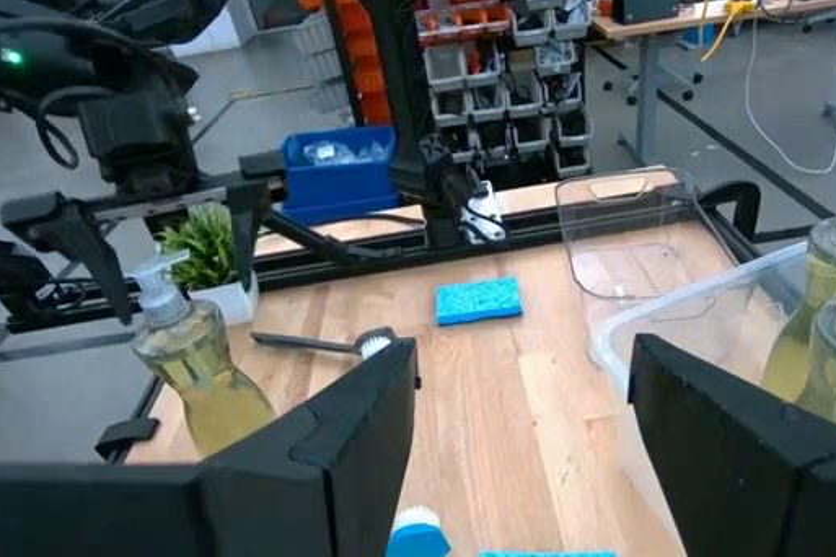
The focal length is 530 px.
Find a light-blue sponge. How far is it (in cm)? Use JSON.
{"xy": [486, 298], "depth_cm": 65.3}
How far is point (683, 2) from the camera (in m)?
2.223
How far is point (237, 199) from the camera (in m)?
0.385
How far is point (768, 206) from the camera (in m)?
2.314
